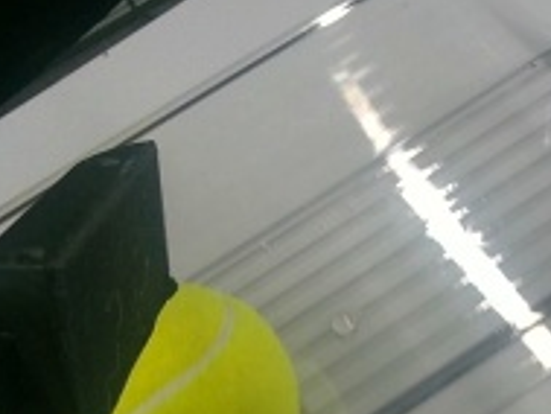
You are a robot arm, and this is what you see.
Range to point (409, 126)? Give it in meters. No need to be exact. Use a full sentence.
From where the picture was taken, point (409, 126) is about 0.23 meters away.

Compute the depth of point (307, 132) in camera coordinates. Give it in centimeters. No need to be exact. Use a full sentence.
From the viewpoint of this photo, point (307, 132) is 25 centimeters away.

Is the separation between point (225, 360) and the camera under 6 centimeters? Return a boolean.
false

